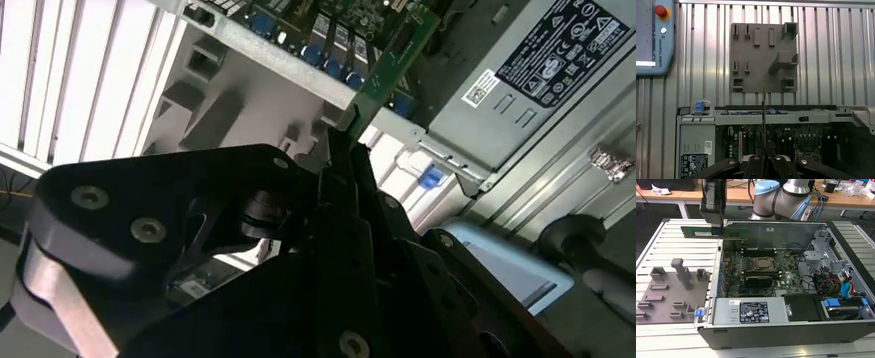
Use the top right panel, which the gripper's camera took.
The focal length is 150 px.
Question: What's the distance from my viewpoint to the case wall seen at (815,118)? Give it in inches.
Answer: 11

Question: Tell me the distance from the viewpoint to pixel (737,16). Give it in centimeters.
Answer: 47

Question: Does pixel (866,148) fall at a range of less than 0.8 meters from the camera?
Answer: yes

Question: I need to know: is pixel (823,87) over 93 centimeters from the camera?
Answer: no

